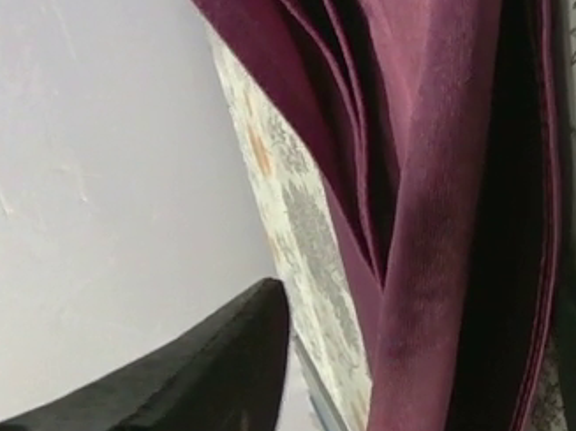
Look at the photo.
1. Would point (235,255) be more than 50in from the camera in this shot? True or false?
false
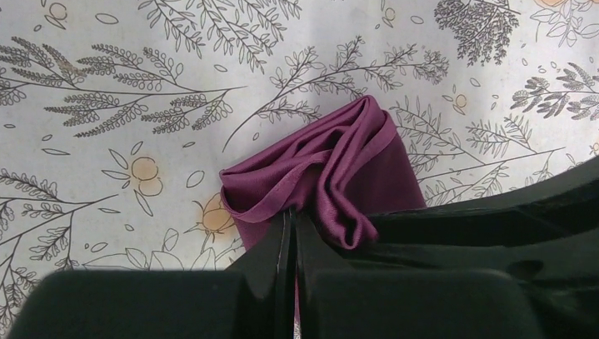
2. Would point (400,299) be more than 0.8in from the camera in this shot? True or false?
true
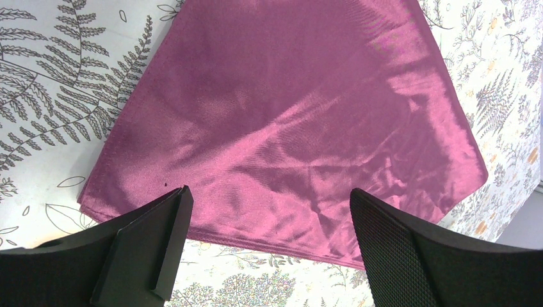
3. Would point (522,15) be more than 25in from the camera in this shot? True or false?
false
